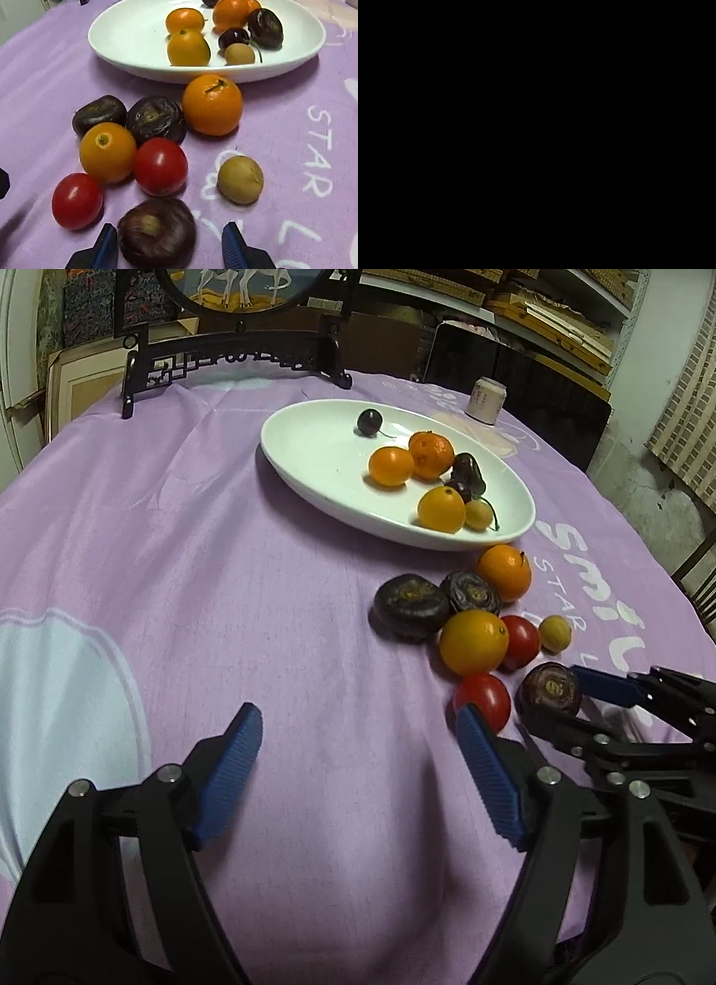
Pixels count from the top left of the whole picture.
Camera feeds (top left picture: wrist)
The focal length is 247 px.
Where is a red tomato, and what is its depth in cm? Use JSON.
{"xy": [161, 166], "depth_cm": 12.7}
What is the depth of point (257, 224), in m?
0.125
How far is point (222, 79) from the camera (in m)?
0.142
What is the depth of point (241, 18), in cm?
20.9
